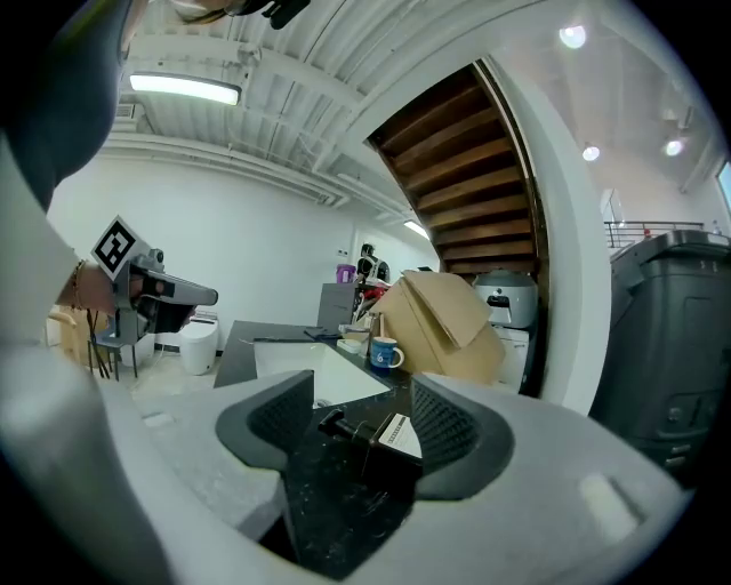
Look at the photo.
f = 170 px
The estimated distance from the surface at x=226, y=335 to the surface at x=402, y=265 is 3.3m.
The estimated distance from the surface at x=243, y=195 to the surface at x=420, y=320 is 2.7m.
The estimated distance from the surface at x=262, y=169 to the surface at x=305, y=246 is 1.2m.
